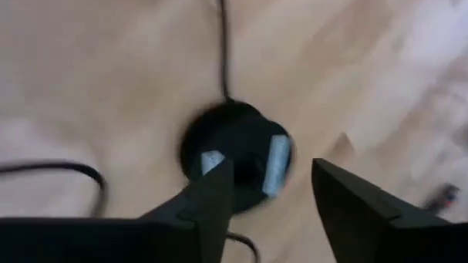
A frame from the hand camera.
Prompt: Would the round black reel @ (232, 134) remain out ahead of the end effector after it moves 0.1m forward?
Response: no

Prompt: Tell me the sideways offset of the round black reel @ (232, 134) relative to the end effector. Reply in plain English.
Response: Compared with the fingertips, the round black reel @ (232, 134) sits off to the side by 2.1cm to the left.

